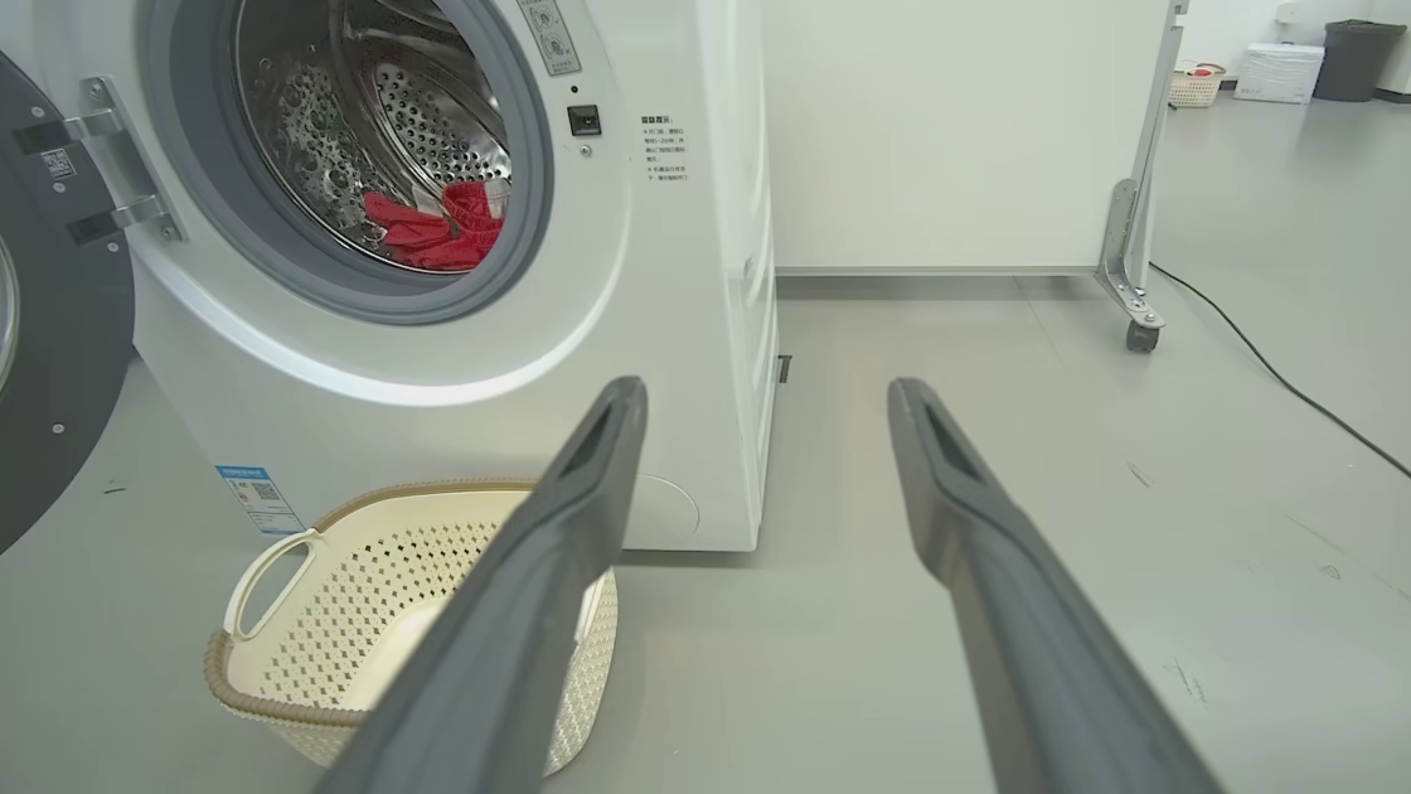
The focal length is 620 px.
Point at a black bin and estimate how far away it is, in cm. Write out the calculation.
Pixel: (1362, 56)
Edges: (1351, 101), (1366, 21)
Size in the image = √((1366 - 1351)² + (101 - 21)²) = 81 px
Real size ≈ 28.0 cm
Depth = focal length · real size / size in the image = 620 · 28.0 / 81 = 214.3 cm
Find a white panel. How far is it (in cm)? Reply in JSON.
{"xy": [945, 77], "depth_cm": 92.3}
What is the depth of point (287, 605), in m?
0.50
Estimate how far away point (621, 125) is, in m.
0.43
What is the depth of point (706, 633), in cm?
60.8
